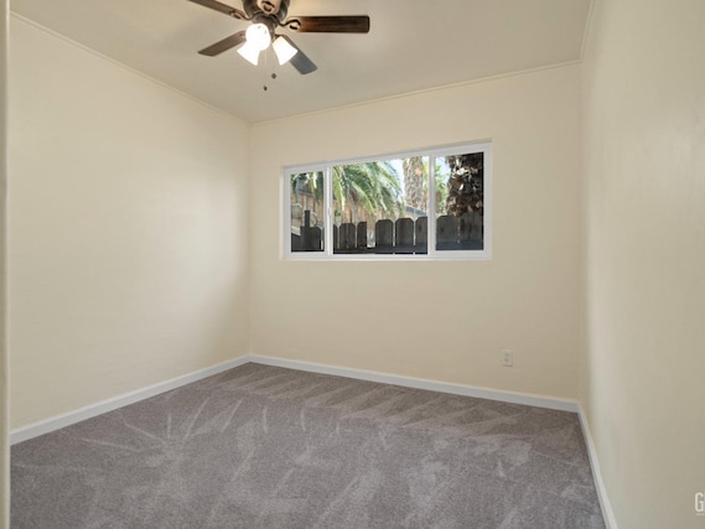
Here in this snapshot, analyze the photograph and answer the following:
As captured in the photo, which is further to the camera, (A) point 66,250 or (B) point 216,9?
(A) point 66,250

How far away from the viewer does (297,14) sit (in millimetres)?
2184

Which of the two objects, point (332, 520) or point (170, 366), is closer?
point (332, 520)

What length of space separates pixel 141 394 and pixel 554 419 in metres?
3.18

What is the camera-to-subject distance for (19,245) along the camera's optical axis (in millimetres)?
2229

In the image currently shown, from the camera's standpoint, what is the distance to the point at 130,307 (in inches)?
113

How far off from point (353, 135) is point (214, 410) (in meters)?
2.71

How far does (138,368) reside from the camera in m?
2.93

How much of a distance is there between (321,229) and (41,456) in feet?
9.16

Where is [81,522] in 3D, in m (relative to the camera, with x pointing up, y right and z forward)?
(-1.12, -1.18, 1.55)

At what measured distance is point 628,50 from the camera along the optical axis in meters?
1.30

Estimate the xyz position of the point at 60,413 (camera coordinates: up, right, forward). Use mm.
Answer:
(-1014, -1996, 2437)

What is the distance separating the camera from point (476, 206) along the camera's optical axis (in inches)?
125

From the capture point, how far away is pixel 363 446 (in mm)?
2230

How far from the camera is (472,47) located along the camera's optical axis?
256cm

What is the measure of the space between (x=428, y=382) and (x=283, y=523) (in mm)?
1924

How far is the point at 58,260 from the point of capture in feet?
7.98

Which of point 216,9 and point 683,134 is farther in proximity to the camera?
point 216,9

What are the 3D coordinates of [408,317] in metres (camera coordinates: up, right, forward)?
(-0.49, 0.51, 3.30)

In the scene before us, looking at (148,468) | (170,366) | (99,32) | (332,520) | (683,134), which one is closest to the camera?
(683,134)

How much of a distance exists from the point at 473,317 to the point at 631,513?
1873 mm

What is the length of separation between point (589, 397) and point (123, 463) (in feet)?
9.12

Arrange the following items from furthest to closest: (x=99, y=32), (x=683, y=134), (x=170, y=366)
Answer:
(x=170, y=366), (x=99, y=32), (x=683, y=134)
